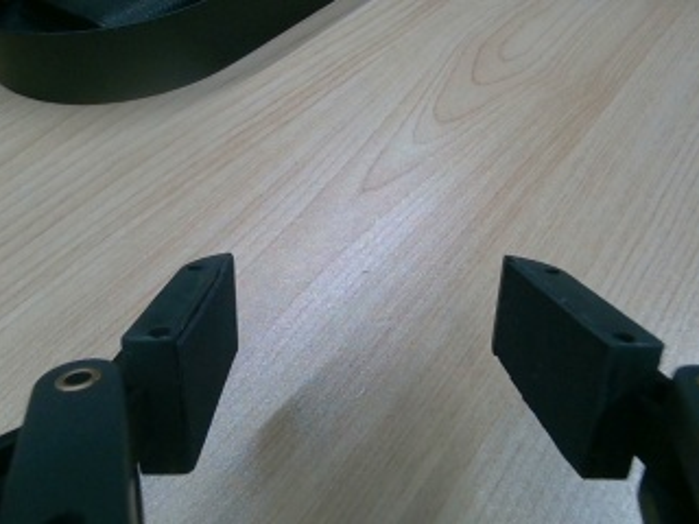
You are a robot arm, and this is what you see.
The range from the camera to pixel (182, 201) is 0.161 m.
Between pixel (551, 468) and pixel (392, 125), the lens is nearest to pixel (551, 468).
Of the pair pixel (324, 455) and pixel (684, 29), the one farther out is pixel (684, 29).
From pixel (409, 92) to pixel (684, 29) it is 0.131 m.
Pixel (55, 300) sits 0.138 m from the camera.
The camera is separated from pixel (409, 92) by 0.195 m.
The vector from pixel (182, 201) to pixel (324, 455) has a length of 0.098 m.
